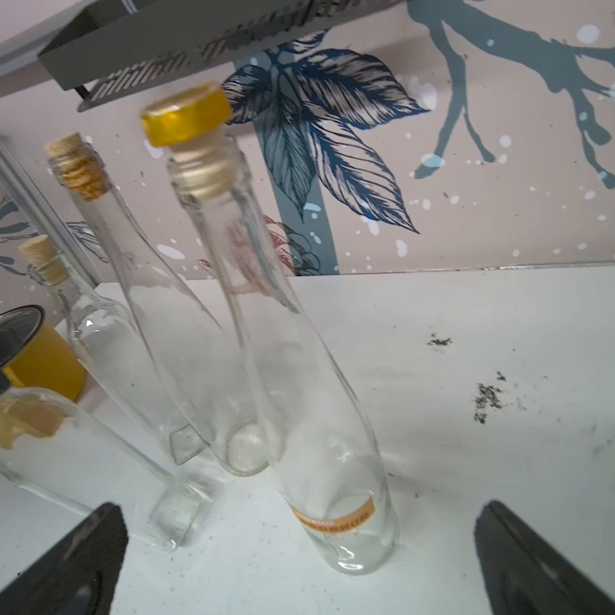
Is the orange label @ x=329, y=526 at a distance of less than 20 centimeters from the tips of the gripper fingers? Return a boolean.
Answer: true
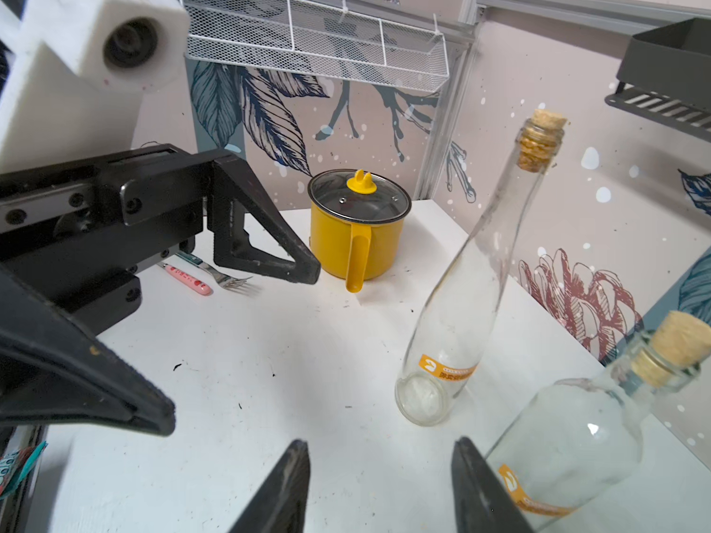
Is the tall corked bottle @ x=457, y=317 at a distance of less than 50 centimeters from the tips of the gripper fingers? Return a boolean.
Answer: true
